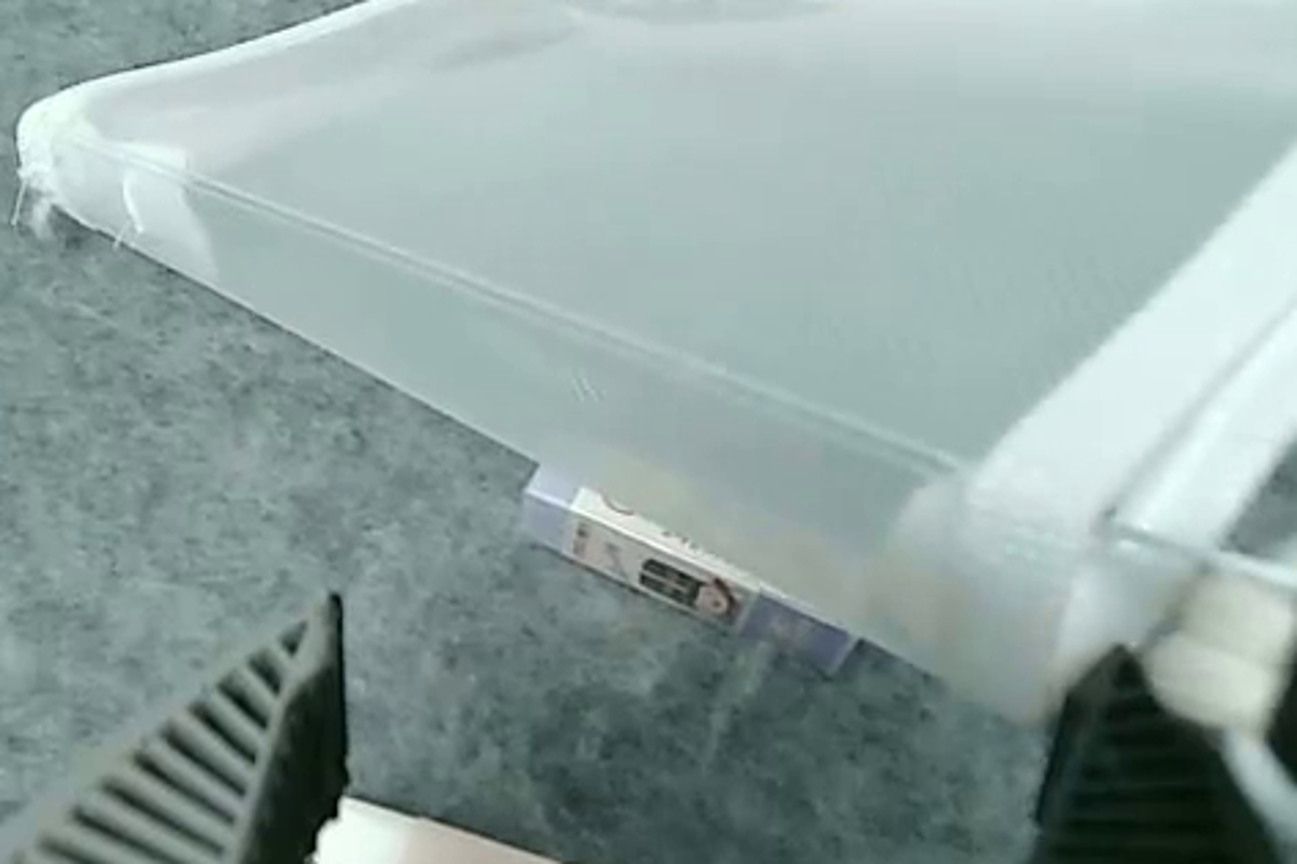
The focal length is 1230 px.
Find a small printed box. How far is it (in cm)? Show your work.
Pixel: (568, 519)
Edges: (524, 493), (841, 661)
Size in pixels = sqrt((841 - 524)**2 + (661 - 493)**2) = 359 px
True size ~ 5.5 cm
Depth = focal length * true size / size in pixels = 1230 * 5.5 / 359 = 18.8 cm
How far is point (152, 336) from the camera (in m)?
0.231
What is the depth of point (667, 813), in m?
0.176
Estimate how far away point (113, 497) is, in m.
0.213
